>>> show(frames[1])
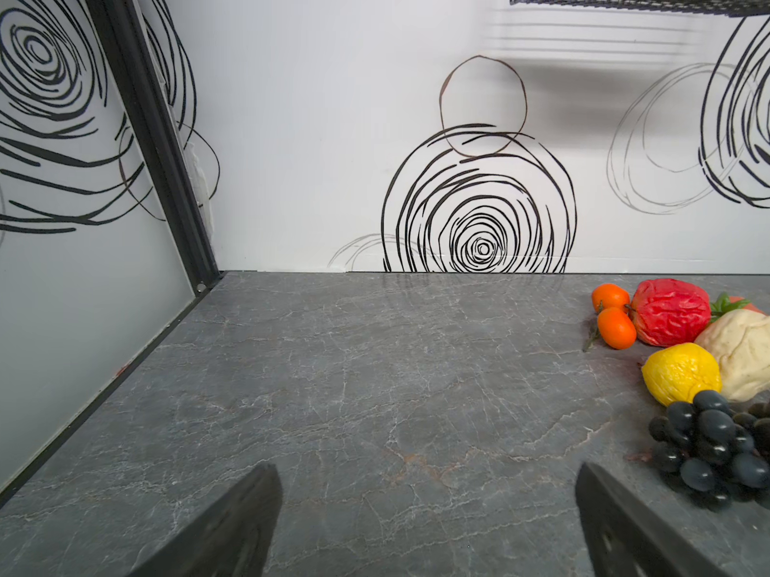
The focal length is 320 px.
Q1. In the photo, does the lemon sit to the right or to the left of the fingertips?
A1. right

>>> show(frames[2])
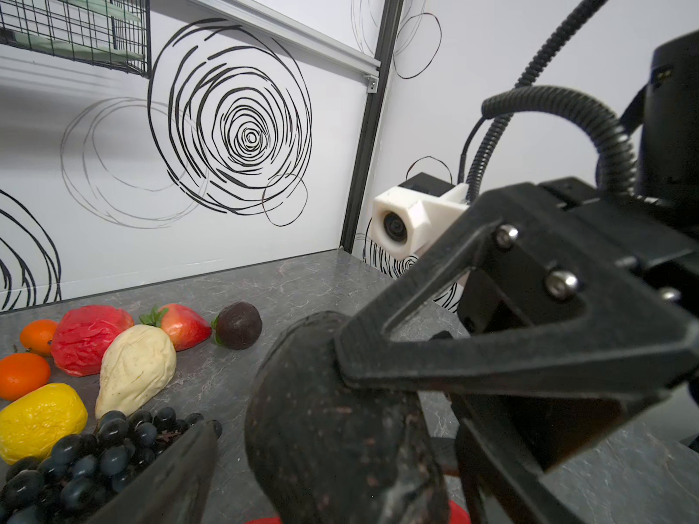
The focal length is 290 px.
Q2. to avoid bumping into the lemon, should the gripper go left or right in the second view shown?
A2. right

